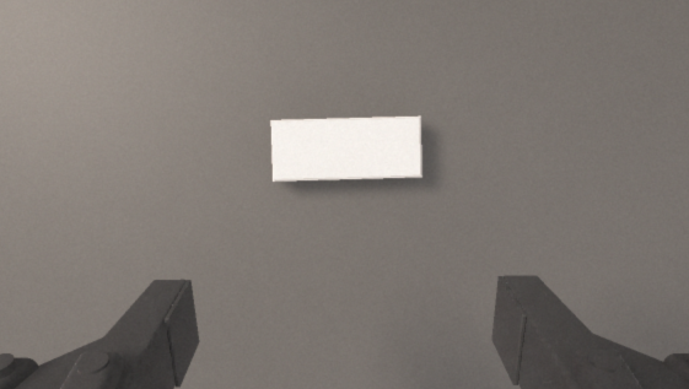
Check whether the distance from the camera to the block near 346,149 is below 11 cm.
No

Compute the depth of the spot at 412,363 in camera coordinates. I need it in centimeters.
21.7 cm

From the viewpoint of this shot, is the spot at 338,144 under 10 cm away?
No

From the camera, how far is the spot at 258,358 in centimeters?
21.4 cm

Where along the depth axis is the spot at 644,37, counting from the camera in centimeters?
21.4 cm

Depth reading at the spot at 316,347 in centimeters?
21.5 cm

